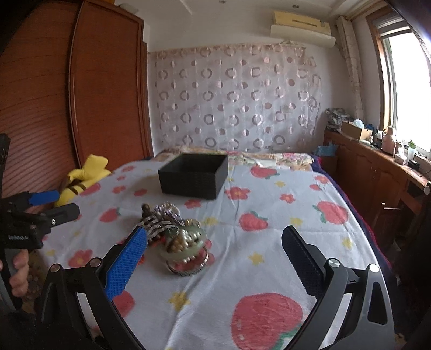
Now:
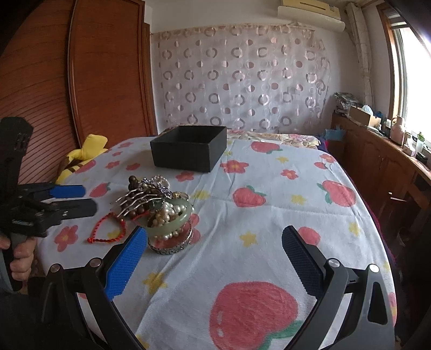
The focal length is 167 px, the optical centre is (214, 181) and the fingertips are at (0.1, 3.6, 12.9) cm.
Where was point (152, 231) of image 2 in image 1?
[170, 256]
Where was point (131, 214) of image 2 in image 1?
[149, 241]
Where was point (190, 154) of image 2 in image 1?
[197, 183]
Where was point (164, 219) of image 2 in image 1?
[182, 245]
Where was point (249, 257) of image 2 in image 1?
[258, 274]
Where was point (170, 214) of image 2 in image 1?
[188, 241]
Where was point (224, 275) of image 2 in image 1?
[239, 290]
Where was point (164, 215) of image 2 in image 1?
[182, 241]
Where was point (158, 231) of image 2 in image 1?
[177, 256]
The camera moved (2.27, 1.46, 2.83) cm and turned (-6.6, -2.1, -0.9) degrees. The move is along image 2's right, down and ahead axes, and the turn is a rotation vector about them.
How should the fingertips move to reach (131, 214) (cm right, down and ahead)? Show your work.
Match in image 1: (149, 241)
Lens distortion: noticeable, but triangulation still works here
Corrected for the turn = (149, 241) rotated by (6.6, 2.1, 0.9) degrees = (157, 218)
Shift in x = 157 − 131 = 26 px
Pixels from centre = 157 − 214 = -57 px
Depth = (focal length × move right − pixels from centre × move ahead) ÷ shift = (167 × 2.27 − (-57) × 2.83) ÷ 26 = (379.09 − (-161.31)) ÷ 26 = 540.4 ÷ 26 = 20.8 cm
Right of the camera ≈ -11.6 cm
Down from the camera ≈ 4.6 cm
From the fingertips = (right, down, depth) − fingertips = (-11.6, 4.6, 20.8) − (0.1, 3.6, 12.9) = (-11.7, 1.0, 7.9) cm
Is that point where the fingertips would close? no
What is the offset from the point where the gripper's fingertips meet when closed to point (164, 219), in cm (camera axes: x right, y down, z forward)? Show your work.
Match in image 1: (182, 245)
Lens distortion: small
Corrected for the turn = (182, 245) rotated by (6.6, 2.1, 0.9) degrees = (189, 223)
Shift in x = 189 − 164 = 25 px
Pixels from centre = 189 − 214 = -25 px
Depth = (focal length × move right − pixels from centre × move ahead) ÷ shift = (167 × 2.27 − (-25) × 2.83) ÷ 25 = (379.09 − (-70.75)) ÷ 25 = 449.84 ÷ 25 = 18.0 cm
Right of the camera ≈ -5.8 cm
Down from the camera ≈ 4.3 cm
From the fingertips = (right, down, depth) − fingertips = (-5.8, 4.3, 18.0) − (0.1, 3.6, 12.9) = (-5.9, 0.7, 5.1) cm
Is that point where the fingertips would close? no
